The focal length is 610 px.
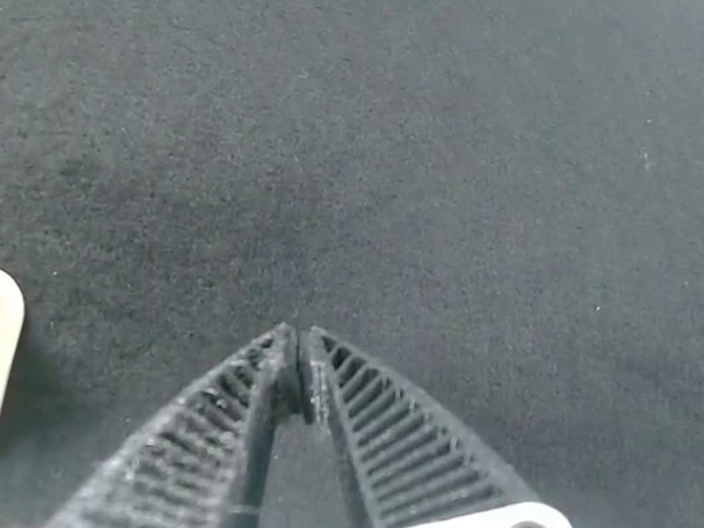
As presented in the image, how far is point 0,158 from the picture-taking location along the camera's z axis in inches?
8.59

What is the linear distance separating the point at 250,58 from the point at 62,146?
3.41 inches

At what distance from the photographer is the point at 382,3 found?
0.964ft

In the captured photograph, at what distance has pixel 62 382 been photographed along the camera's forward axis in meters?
0.19

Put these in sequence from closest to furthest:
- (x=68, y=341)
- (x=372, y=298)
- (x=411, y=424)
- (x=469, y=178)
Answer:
(x=411, y=424) → (x=68, y=341) → (x=372, y=298) → (x=469, y=178)

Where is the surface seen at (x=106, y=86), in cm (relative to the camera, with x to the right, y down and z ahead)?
(-9.7, -7.1, 24.1)

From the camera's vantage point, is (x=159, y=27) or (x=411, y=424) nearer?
(x=411, y=424)

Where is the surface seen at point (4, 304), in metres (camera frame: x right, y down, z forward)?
(-0.107, 0.012, 0.187)

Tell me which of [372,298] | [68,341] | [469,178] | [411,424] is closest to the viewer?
[411,424]

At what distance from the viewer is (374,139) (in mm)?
257

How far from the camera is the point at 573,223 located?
260 millimetres

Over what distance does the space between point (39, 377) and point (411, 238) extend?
0.455 feet

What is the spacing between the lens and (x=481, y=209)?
0.25 m

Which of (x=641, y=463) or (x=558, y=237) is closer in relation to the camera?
(x=641, y=463)

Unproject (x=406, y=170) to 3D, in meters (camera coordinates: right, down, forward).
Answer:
(0.023, -0.039, 0.254)

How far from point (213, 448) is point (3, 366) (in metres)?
0.12

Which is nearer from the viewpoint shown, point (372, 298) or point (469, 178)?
point (372, 298)

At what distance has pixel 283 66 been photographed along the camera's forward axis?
26.4 centimetres

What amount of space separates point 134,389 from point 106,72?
0.13 meters

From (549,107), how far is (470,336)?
0.417 feet

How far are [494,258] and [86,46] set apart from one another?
0.19 m

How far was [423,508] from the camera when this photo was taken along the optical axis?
0.280 ft

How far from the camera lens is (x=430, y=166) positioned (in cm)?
25.7
